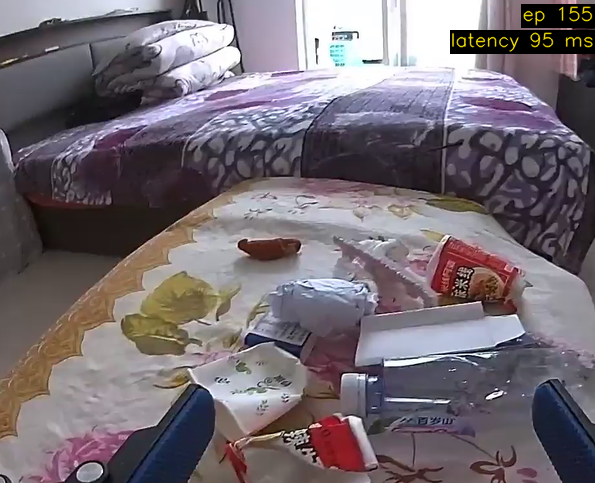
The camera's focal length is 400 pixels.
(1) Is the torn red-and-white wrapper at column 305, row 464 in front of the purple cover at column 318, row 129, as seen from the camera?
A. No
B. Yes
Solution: B
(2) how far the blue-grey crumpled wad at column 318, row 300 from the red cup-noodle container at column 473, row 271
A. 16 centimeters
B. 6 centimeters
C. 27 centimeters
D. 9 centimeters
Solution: A
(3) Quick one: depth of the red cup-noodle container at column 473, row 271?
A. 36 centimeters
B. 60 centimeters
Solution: A
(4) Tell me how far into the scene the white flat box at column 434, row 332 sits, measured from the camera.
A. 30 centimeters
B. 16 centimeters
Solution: A
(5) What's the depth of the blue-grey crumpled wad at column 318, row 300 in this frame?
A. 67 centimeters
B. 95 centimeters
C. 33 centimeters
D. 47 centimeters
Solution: C
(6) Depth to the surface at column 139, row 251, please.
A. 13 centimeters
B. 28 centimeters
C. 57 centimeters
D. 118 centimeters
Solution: C
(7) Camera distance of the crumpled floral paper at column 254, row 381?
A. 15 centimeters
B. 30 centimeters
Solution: B
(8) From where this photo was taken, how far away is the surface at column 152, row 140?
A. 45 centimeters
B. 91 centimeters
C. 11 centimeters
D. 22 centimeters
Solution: B
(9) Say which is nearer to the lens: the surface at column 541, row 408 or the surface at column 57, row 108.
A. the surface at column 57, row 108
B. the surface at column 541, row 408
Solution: B
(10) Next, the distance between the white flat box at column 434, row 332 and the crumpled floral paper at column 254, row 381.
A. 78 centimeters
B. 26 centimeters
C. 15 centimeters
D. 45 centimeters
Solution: C
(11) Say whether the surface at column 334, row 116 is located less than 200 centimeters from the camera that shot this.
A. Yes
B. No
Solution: A
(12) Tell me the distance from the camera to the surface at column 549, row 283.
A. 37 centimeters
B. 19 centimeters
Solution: A
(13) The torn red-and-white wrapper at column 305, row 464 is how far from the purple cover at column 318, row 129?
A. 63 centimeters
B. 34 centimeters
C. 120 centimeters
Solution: A
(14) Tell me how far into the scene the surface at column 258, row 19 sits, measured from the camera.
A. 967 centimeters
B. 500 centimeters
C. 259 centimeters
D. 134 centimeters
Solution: C
